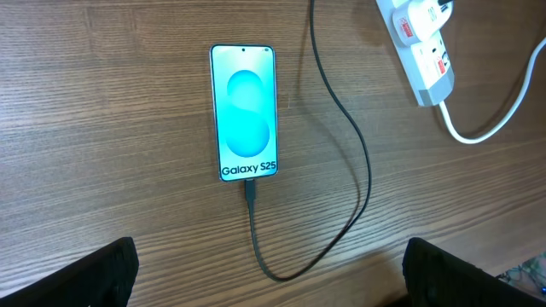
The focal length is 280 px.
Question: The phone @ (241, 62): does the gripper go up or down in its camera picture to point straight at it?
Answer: Up

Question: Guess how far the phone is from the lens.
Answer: 29.3 centimeters

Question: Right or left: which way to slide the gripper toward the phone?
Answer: Left

